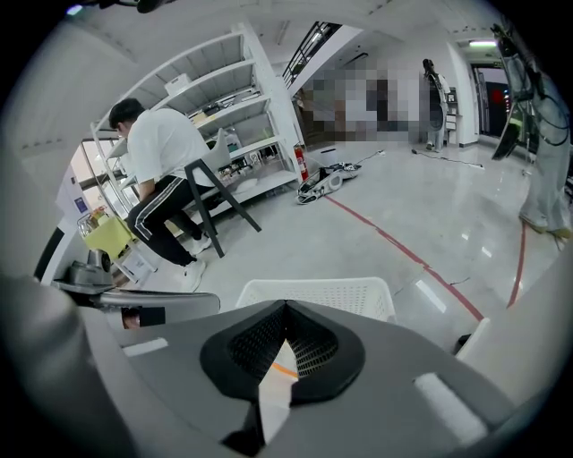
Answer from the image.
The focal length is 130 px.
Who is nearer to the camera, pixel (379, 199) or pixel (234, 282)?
pixel (234, 282)
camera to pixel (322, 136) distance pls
137.8 in
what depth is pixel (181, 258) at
27.9 in
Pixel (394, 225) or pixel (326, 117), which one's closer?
pixel (394, 225)
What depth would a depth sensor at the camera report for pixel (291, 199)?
51.5 in
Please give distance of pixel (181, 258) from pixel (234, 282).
15.2 in
